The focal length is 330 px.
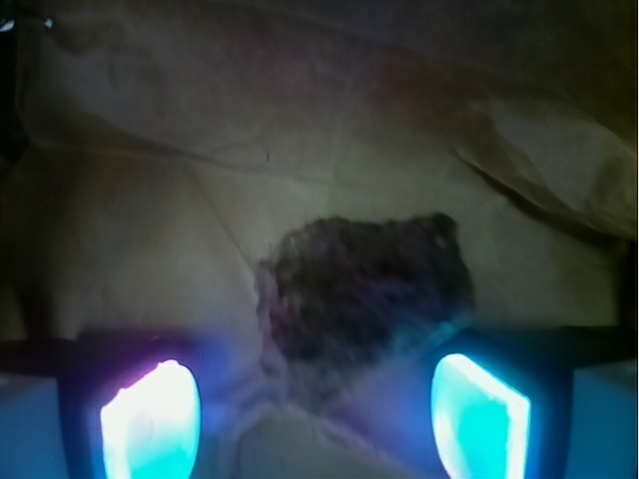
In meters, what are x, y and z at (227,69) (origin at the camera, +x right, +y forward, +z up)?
(-0.017, 0.073, 0.040)

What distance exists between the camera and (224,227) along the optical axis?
0.267 ft

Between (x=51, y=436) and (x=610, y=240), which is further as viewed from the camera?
(x=610, y=240)

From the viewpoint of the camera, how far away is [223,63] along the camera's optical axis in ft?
0.237

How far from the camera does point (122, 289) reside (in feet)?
0.263

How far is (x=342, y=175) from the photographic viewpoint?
0.270 ft

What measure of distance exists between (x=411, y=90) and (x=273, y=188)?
0.039 m

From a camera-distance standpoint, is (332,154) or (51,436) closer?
(51,436)

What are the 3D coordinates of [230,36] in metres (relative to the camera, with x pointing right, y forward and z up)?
(-0.016, 0.068, 0.044)

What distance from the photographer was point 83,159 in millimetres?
81

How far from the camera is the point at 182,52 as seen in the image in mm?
71

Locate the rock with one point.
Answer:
(367, 289)

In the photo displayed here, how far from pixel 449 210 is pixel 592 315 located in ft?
0.138

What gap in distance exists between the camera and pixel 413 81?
6.9 cm

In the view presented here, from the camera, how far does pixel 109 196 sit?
8.2cm

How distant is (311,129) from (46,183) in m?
0.070

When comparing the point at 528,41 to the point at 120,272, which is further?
the point at 120,272
